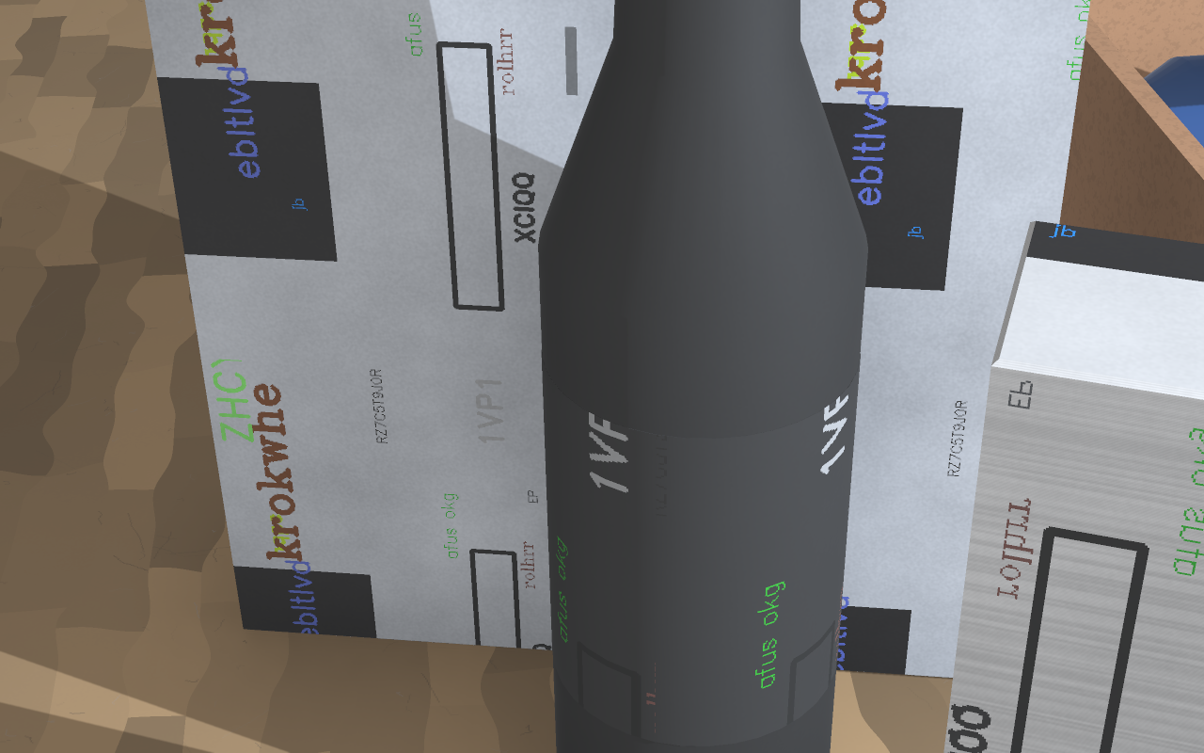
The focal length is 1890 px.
> Where along the depth axis is pixel (596, 345), counting from the camera?
13.0 inches
> What depth does the camera see pixel (383, 70) at?
14.8 inches
> Depth to pixel (254, 552), please.
17.7 inches
> How far apart, point to point, are pixel (230, 272) and pixel (813, 390)?
5.5 inches
> Give the depth of pixel (581, 343) relative to the camera.
13.1 inches
